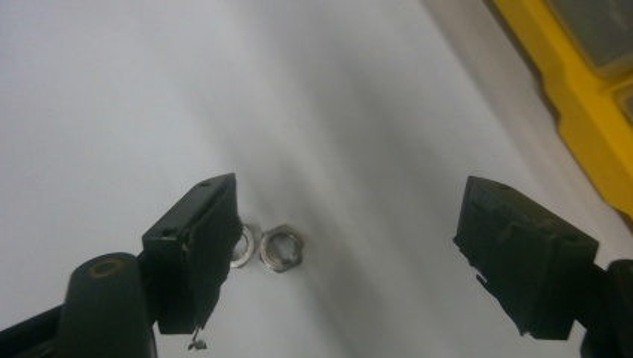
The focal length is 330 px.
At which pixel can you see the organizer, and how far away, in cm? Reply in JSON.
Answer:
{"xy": [574, 82], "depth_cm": 16.6}

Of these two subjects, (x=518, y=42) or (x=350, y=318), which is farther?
(x=518, y=42)

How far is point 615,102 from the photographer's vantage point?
0.535 ft

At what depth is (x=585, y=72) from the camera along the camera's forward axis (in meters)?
0.17

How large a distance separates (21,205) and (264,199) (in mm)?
118

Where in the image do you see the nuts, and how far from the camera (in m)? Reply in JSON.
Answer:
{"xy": [270, 248], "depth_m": 0.166}

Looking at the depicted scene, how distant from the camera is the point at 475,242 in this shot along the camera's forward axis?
0.09 metres

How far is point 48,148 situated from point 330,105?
0.476 feet

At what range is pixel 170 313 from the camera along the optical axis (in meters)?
0.07

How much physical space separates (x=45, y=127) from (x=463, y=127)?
22.1 centimetres

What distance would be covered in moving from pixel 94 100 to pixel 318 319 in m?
0.16

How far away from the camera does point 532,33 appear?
174mm

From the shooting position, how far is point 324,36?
7.16 inches

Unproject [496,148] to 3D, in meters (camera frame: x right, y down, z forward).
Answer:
(0.102, -0.017, 0.183)

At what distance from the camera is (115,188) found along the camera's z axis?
0.531ft

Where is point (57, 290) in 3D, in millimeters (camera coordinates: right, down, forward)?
(-124, 53, 154)

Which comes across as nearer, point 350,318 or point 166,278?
point 166,278

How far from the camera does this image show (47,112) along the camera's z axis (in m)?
0.16

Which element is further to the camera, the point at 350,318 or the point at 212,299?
the point at 350,318
